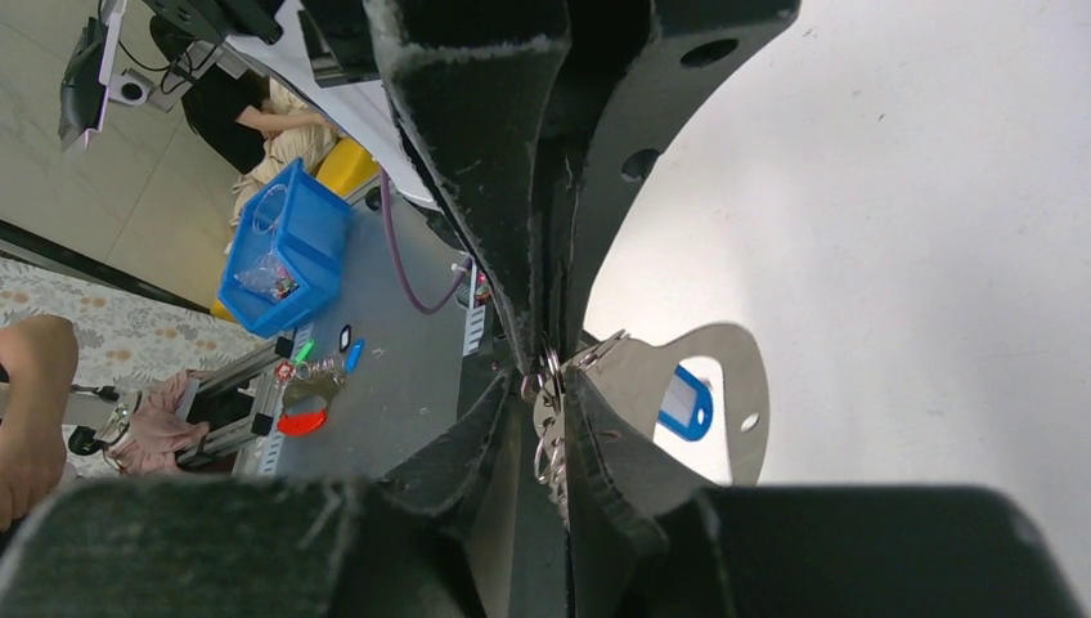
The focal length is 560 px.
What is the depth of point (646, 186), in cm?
52.9
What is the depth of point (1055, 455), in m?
0.271
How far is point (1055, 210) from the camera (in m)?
0.317
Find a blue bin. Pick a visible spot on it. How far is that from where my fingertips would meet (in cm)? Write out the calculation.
Where the fingertips would meet: at (541, 380), depth ~ 14.9 cm
Blue bin: at (297, 215), depth ~ 82.0 cm
Ahead = object depth - fingertip depth = 82.0 - 14.9 = 67.1 cm
Right of the fingertips ~ -36.7 cm
Down from the fingertips ~ -16.4 cm
Straight-line distance = sqrt(ahead**2 + right**2 + down**2) = sqrt(67.1**2 + (-36.7)**2 + (-16.4)**2) = 78.2 cm
